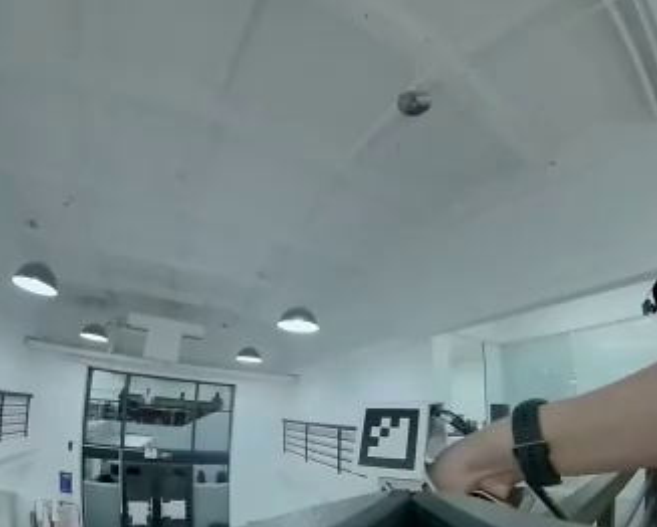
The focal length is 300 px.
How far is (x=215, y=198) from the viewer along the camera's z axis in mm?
3727

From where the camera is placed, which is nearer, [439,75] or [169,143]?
[439,75]

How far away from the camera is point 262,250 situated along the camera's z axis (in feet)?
14.75

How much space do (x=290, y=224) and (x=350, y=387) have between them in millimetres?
2909

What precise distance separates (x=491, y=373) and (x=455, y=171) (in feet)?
10.19

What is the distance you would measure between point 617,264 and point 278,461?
7.53m

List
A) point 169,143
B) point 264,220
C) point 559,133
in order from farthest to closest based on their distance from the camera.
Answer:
point 264,220 → point 169,143 → point 559,133

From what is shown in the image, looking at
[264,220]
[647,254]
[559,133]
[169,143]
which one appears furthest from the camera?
[264,220]

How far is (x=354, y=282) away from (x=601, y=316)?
12.202 ft

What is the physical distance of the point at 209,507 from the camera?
5.48 meters

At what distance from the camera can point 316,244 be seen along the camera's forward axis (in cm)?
431.0

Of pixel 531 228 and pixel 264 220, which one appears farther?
pixel 264 220

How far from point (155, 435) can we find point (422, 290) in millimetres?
6460

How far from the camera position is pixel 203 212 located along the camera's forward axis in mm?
3943

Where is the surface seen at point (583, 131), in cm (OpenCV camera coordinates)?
(213.1, -133.4, 212.5)

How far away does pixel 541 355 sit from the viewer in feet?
11.89

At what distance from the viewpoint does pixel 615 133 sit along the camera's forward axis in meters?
1.93

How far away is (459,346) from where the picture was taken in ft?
13.44

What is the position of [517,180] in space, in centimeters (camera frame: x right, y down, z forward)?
(182.8, -93.7, 274.2)

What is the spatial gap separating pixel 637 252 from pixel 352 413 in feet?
14.90

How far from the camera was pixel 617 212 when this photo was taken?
69.75 inches

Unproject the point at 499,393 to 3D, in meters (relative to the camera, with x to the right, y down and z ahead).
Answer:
(2.631, 1.952, 3.912)
